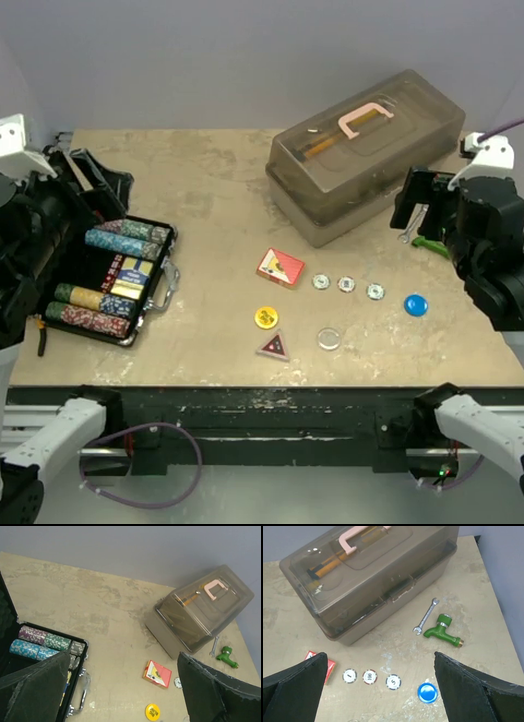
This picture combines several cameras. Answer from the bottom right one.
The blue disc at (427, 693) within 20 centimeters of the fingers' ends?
No.

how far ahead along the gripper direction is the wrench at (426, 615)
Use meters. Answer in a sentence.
In the gripper's forward direction, the gap from the tips to the wrench at (426, 615) measures 0.306 meters.

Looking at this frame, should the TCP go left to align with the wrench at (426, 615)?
No.

